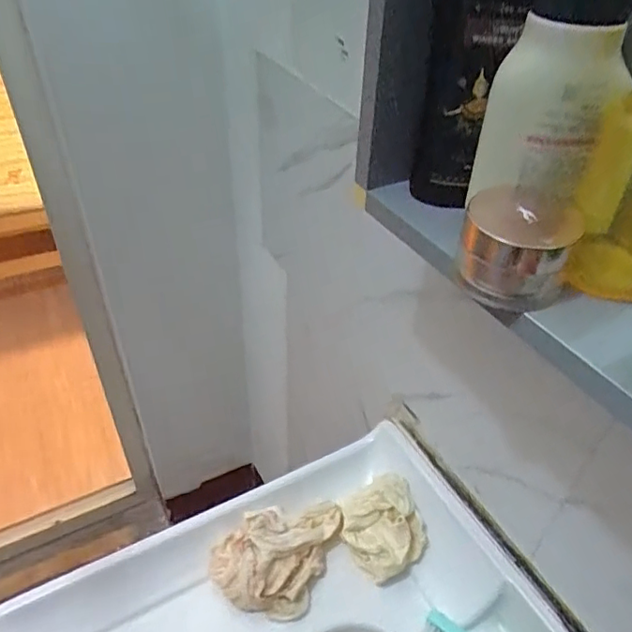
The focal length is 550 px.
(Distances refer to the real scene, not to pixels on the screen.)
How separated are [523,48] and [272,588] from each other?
48.8cm

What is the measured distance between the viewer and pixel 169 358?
1.271 metres

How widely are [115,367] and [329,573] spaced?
0.867m

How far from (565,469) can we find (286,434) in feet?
3.222

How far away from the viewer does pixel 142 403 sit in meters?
1.360

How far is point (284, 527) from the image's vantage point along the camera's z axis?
21.69 inches

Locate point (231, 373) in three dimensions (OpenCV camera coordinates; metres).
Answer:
(-0.202, 0.138, 1.309)

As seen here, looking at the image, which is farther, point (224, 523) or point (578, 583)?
point (224, 523)

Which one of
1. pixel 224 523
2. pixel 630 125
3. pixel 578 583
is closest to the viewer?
pixel 630 125

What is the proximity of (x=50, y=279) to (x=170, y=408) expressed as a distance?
1238 millimetres

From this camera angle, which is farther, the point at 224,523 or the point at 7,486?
the point at 7,486

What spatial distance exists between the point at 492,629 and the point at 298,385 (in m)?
0.806

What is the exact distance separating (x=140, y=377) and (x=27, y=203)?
1.437 meters

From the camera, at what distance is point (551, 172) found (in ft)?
0.992

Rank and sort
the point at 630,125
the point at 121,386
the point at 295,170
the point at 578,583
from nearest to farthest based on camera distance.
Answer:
the point at 630,125
the point at 578,583
the point at 295,170
the point at 121,386

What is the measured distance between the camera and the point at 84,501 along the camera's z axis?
4.830ft

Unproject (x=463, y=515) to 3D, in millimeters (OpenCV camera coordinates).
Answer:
(156, 211, 581)

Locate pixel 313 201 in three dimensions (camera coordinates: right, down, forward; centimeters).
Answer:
(-0.3, -16.1, 76.9)

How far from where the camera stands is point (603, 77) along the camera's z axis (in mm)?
279

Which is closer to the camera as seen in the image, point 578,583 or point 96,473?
point 578,583

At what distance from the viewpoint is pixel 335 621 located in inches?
21.44

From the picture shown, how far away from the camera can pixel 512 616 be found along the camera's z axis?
52.1 centimetres

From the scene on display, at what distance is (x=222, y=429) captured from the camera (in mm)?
1391
